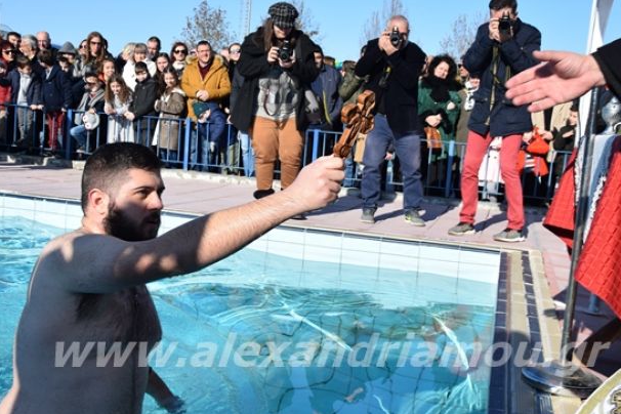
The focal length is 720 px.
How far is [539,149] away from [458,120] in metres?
1.23

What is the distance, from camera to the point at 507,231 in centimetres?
691

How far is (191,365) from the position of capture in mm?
4745

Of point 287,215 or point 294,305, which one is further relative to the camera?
point 294,305

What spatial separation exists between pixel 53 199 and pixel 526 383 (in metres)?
5.88

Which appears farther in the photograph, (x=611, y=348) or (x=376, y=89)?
(x=376, y=89)

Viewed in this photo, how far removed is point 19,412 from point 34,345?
0.73 feet

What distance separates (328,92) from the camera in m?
10.0

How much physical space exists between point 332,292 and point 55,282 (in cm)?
411

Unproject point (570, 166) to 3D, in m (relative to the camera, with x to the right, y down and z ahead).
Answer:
(1.48, -0.23, 4.12)

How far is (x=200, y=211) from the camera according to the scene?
7359mm

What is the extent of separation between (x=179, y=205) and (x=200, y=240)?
6168 mm

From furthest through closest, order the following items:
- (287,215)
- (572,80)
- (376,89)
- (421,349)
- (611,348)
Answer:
(376,89)
(421,349)
(611,348)
(572,80)
(287,215)

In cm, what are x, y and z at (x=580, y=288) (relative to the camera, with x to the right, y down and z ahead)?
(197, 60, 529)

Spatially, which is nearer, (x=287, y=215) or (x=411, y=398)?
(x=287, y=215)

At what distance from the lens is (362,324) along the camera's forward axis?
5254 millimetres

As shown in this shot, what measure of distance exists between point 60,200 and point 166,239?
6.26 m

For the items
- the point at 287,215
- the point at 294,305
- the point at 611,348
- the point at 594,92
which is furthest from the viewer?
the point at 294,305

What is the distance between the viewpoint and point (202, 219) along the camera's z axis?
183cm

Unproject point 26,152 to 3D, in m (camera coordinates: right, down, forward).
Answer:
(-4.80, -0.93, 12.23)

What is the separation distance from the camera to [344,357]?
4.61m

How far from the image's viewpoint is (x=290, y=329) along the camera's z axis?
5.16 metres

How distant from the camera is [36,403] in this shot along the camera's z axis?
2169mm
